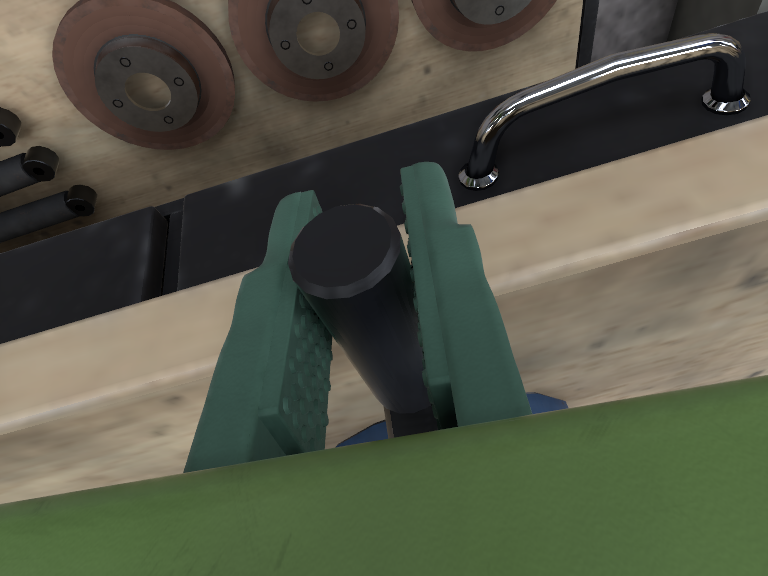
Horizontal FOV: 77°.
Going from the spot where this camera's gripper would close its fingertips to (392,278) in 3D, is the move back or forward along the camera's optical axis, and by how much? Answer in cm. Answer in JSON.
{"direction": "back", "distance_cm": 5.7}

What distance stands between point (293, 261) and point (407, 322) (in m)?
0.03

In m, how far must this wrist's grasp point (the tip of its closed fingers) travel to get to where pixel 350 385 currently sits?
0.09

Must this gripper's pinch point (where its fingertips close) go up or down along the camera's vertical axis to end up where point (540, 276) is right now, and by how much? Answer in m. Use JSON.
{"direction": "down", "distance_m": 0.026}

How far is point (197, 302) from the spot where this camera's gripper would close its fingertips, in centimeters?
8.0

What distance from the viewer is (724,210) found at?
0.486ft

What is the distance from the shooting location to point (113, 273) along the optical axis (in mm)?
277

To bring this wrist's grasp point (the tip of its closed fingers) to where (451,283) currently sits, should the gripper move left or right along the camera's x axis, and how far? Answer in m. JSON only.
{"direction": "right", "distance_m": 0.017}

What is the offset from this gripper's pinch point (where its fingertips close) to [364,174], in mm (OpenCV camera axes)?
(-6, -35, 131)

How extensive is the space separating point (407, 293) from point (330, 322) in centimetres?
1.6

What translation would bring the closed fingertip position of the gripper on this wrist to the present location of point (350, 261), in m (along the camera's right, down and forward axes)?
(-0.001, 0.025, -0.057)

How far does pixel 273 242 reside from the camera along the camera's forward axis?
111 mm

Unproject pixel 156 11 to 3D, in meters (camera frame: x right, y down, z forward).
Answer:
(-0.296, -0.360, 0.624)

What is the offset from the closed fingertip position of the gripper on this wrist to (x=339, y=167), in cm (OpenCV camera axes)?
(-2.1, -4.1, 13.9)

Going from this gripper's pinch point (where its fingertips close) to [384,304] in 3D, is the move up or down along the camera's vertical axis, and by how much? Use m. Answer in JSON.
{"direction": "down", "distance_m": 0.033}

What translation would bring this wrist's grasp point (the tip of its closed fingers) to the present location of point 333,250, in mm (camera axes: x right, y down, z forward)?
(-4, 23, -55)

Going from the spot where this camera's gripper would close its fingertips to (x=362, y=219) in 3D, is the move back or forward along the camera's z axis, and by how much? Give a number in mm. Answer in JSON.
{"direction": "back", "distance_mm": 53}

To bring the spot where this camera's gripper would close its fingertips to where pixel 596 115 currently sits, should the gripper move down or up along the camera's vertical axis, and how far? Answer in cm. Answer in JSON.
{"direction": "up", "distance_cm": 6.2}

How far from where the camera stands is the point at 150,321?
6.96 inches

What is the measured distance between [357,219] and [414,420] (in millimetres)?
70
